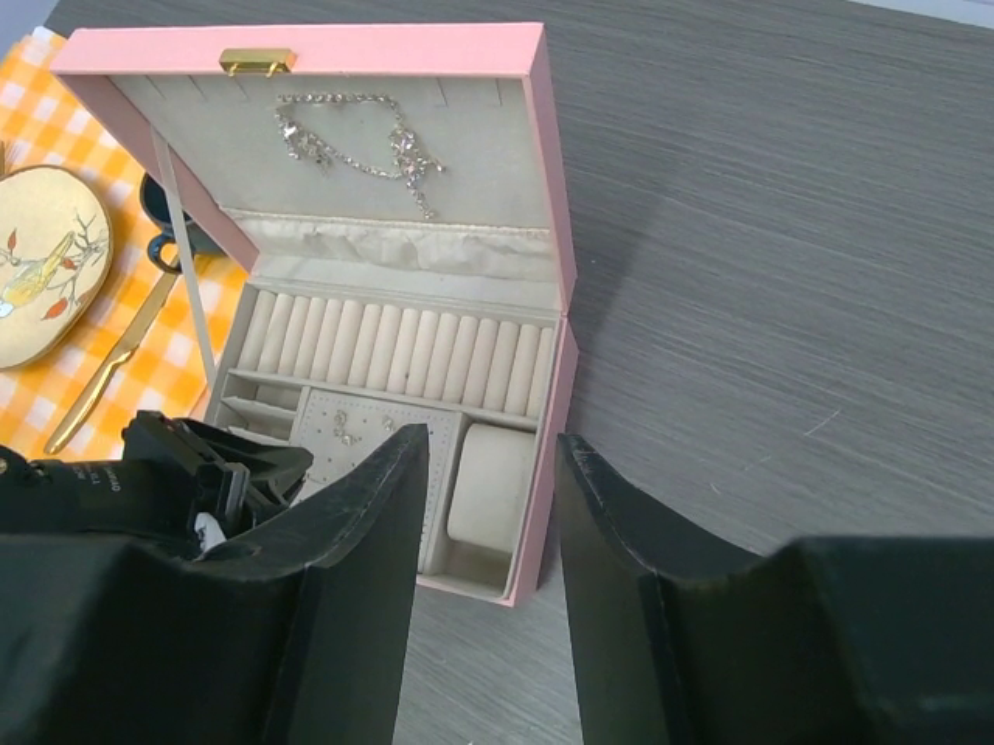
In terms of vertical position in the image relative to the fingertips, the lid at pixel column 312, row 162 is further up.
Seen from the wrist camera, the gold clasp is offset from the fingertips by 3.5 inches left.
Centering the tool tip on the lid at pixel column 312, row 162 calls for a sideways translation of 3.8 inches left.
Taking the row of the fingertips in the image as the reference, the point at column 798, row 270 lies above it.
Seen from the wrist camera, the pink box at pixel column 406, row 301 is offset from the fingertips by 2.3 inches left.
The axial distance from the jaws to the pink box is 8.0 inches.
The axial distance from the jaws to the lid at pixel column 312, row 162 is 8.1 inches.
